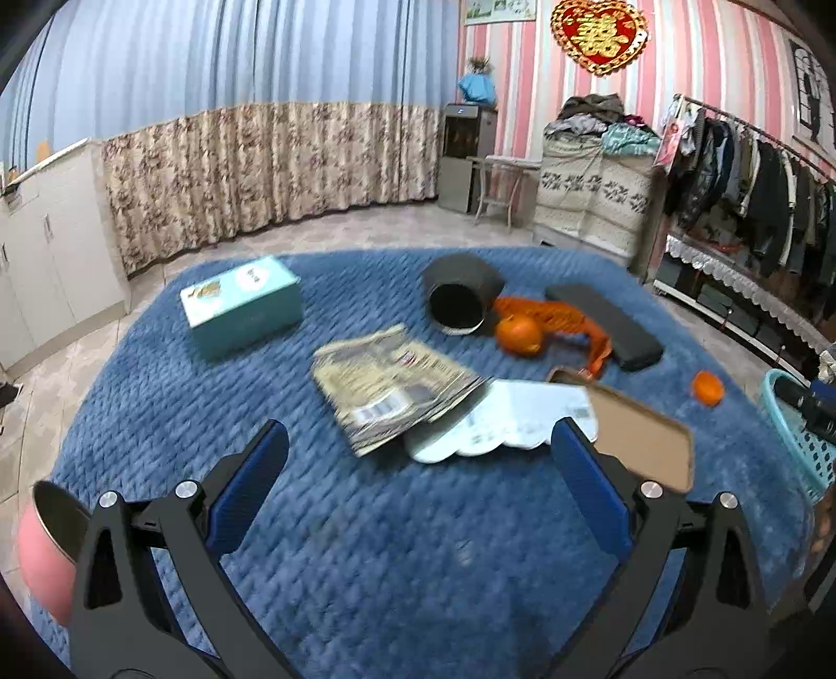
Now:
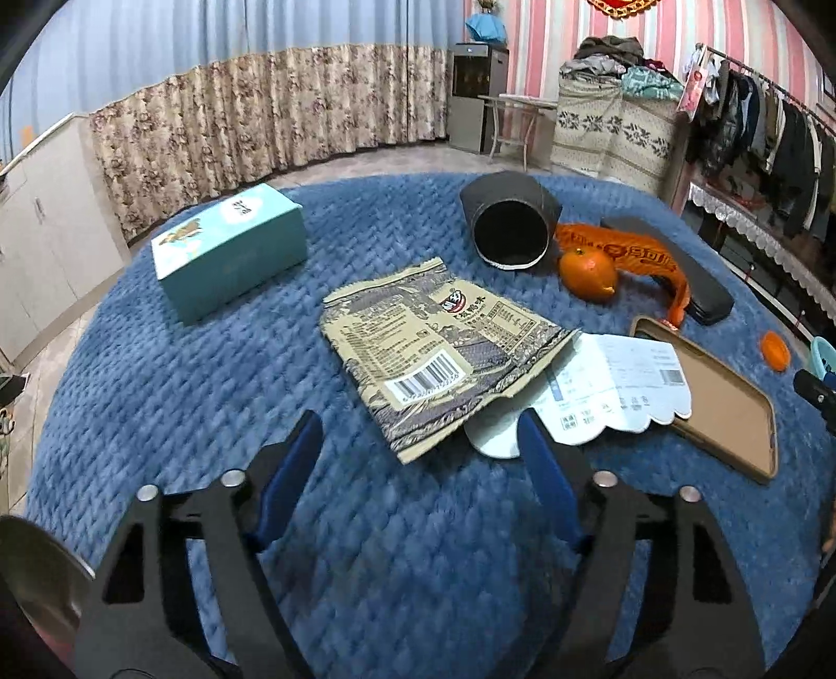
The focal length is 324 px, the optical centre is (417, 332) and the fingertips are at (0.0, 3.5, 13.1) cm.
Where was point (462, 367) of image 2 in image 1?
[405, 401]
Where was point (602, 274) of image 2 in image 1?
[528, 336]
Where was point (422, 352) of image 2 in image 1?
[380, 390]
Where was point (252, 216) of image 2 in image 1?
[261, 285]
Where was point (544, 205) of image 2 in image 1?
[482, 285]
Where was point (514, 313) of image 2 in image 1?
[447, 366]
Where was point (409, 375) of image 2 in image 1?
[370, 405]
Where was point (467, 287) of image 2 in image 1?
[419, 347]
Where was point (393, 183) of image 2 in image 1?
[372, 259]
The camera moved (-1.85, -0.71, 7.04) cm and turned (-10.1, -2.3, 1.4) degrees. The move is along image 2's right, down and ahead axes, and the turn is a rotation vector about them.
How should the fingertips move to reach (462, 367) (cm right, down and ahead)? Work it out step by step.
Same point in image 1: (405, 401)
Lens distortion: small
With the camera's turn undone = (405, 401) rotated by (10.1, 2.3, -1.4) degrees = (419, 343)
Parallax in x = 419 - 462 = -43 px
Pixels from centre = 419 - 417 = 2 px
Depth = (focal length · move right - pixels from centre · move ahead) / parallax = (324 · (-1.85) - 2 · 7.04) / (-43) = (-599.4 - 14.08) / (-43) = -613.48 / (-43) = 14.3 cm
Right of the camera = (x - centre x) · depth / focal length = (462 - 417) · 14.3 / 324 = 2.0 cm
Down from the camera = (y - centre y) · depth / focal length = (367 - 332) · 14.3 / 324 = 1.5 cm
From the fingertips = (right, down, depth) - fingertips = (2.0, 1.5, 14.3) - (0.0, 3.5, 13.1) = (2.0, -2.0, 1.2) cm
Between the fingers? no
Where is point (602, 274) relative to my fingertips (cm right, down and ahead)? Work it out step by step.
Same point in image 1: (528, 336)
Lens distortion: too large to triangulate
Depth by eye ≈ 18.8 cm
Right of the camera ≈ 12.3 cm
Down from the camera ≈ -3.8 cm
From the fingertips = (right, down, depth) - fingertips = (12.3, -3.8, 18.8) - (0.0, 3.5, 13.1) = (12.3, -7.3, 5.7) cm
Between the fingers? no
